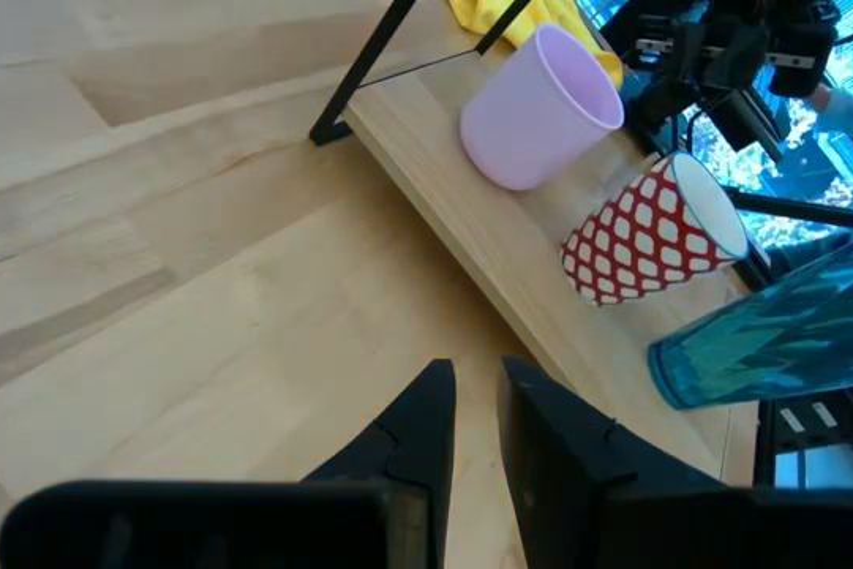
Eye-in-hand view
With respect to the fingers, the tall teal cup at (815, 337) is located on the right.
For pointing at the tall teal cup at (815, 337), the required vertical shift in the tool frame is down.
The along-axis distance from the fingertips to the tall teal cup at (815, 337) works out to 8.1in.
